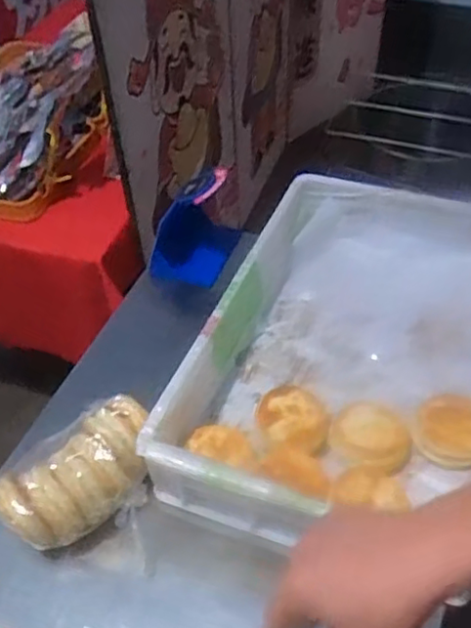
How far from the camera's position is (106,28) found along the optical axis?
1.177 m

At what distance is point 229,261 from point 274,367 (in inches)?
10.60

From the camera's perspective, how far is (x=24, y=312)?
1.823m

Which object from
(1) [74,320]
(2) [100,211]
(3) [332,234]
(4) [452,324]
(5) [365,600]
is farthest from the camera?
(1) [74,320]

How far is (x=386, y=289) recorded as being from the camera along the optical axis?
103.6cm

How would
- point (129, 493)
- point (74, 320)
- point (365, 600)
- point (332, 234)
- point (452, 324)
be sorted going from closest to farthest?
point (365, 600) < point (129, 493) < point (452, 324) < point (332, 234) < point (74, 320)

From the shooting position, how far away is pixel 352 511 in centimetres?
40.3

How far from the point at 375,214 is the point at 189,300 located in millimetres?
362

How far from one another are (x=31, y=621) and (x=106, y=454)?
225mm

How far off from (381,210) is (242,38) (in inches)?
39.35

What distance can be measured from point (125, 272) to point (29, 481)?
29.97 inches

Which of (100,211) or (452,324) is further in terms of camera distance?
(100,211)

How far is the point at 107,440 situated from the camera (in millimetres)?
783

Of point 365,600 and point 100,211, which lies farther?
point 100,211

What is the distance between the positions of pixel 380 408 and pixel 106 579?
16.37 inches

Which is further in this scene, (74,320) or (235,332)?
(74,320)

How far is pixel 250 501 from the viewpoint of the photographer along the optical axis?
27.83 inches

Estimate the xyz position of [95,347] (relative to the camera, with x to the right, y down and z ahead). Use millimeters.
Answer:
(-258, 63, 1177)

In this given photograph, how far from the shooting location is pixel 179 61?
4.779 ft

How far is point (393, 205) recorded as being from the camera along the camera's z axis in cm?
107.4

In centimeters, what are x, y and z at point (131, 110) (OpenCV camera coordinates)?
(-20.7, -39.9, 132.6)

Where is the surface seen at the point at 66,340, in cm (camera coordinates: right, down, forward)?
(-48.6, 7.9, 184.6)

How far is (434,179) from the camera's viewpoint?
2220mm
